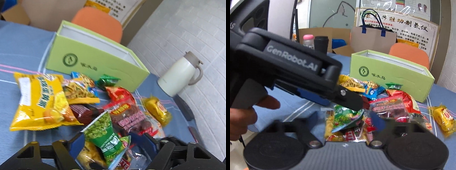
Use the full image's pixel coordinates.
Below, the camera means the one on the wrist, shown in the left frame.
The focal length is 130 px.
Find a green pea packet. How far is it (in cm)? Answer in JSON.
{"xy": [105, 134], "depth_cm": 16.3}
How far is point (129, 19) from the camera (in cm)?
101.4
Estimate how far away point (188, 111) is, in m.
0.60
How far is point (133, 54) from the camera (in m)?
0.45
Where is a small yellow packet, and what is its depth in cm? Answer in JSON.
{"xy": [157, 108], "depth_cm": 38.2}
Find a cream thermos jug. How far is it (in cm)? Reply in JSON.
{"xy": [180, 77], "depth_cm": 58.8}
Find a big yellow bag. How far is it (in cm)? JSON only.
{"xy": [39, 101], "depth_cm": 14.4}
